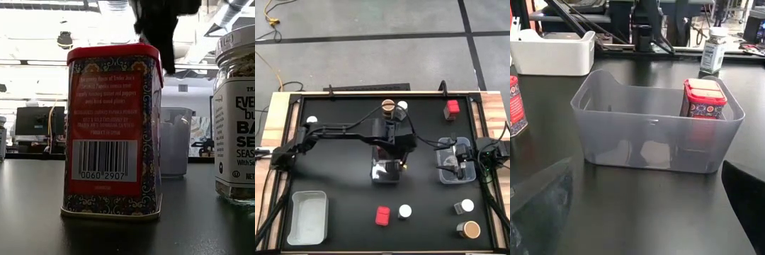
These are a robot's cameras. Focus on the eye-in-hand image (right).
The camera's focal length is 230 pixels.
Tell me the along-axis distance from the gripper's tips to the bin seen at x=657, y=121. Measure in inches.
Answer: Looks like 5.9 inches.
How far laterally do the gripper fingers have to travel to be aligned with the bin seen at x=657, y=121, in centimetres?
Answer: 2.1 centimetres right, approximately.
